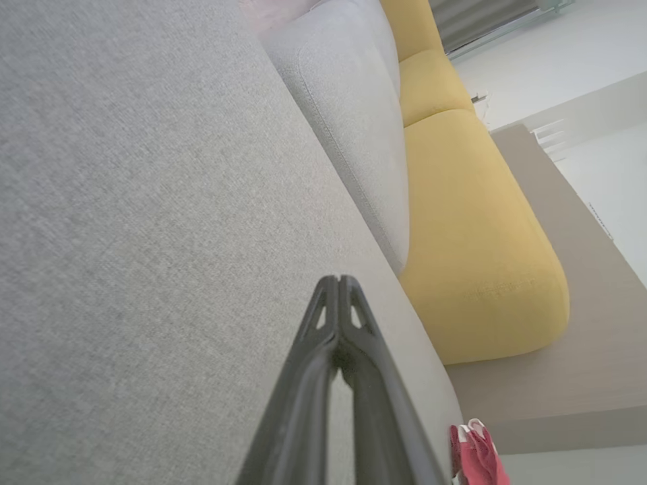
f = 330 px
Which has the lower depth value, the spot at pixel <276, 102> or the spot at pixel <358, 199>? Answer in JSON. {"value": "spot at pixel <276, 102>"}
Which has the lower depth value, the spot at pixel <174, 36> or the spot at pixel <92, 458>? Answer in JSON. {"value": "spot at pixel <92, 458>"}
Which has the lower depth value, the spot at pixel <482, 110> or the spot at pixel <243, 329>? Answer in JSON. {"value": "spot at pixel <243, 329>"}
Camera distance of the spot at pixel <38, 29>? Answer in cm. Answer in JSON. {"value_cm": 14.8}
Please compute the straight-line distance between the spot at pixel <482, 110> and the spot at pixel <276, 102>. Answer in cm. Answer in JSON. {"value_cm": 210.3}
